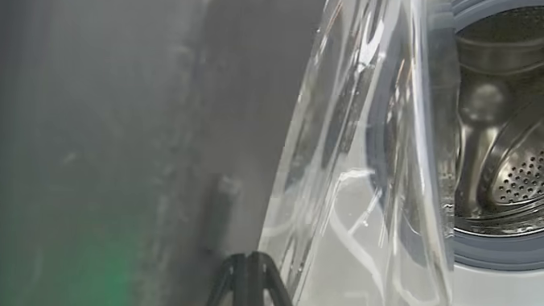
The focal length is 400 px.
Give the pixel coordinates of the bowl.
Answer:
(372, 196)

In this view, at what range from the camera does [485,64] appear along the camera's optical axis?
46.1cm

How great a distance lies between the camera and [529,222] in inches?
19.24

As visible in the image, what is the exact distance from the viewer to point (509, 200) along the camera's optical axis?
498 mm

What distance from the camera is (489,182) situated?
0.505 m

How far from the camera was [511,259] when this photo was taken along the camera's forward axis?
1.619ft

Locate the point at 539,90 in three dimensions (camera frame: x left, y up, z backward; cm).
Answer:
(-29.6, 6.9, -45.7)

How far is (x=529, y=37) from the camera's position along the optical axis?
17.16 inches

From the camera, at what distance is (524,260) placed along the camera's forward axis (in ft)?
1.598

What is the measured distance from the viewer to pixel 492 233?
508 mm

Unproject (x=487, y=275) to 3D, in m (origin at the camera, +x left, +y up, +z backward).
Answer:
(-0.279, -0.160, -0.511)
